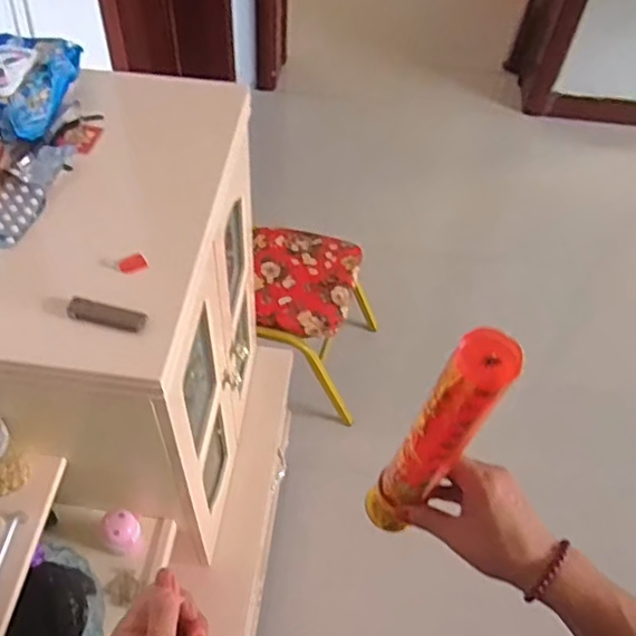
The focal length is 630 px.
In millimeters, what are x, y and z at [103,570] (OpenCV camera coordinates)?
(-294, 346, 802)

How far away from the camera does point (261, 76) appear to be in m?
2.36

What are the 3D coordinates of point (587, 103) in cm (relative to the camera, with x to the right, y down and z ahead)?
(94.1, -73.5, 241.7)

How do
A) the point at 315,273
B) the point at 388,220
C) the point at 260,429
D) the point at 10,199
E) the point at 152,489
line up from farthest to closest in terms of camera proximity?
the point at 388,220
the point at 315,273
the point at 260,429
the point at 152,489
the point at 10,199

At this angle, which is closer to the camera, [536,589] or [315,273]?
[536,589]

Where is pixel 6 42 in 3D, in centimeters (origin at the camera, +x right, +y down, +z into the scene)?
(-39.2, -33.7, 81.6)

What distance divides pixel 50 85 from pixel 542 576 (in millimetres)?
754

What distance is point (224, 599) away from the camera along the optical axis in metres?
0.99

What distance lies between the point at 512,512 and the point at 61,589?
602mm

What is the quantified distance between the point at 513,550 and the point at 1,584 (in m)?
0.55

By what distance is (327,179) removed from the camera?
252.7 centimetres

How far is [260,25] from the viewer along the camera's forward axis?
7.382 ft

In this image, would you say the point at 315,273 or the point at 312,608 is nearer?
the point at 312,608

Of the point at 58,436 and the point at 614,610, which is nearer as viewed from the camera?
the point at 614,610

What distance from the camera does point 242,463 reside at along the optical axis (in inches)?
44.39

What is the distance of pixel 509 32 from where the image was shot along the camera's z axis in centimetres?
260.3

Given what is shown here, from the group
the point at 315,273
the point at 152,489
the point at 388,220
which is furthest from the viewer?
the point at 388,220

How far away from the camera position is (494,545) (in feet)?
1.39

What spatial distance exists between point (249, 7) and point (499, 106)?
0.96m

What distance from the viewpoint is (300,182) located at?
252.5 cm

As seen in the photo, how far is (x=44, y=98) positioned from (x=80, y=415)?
15.14 inches

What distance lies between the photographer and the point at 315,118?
2516mm

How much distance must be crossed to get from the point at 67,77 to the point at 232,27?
1.47 m
